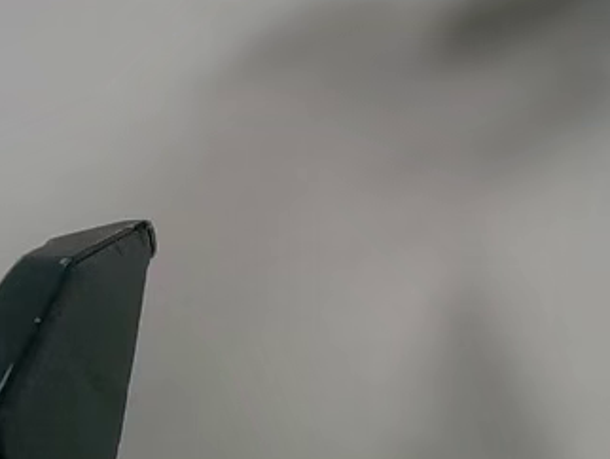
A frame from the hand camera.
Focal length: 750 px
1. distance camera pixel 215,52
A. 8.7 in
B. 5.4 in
A. 8.7 in
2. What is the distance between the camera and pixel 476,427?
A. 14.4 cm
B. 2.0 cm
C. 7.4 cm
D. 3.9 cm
A. 14.4 cm
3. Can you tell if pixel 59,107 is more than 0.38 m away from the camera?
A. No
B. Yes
A. No
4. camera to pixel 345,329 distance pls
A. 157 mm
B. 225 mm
A. 157 mm
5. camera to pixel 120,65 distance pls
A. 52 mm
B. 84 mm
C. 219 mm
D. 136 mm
C. 219 mm
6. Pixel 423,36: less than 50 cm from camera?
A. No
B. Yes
B. Yes
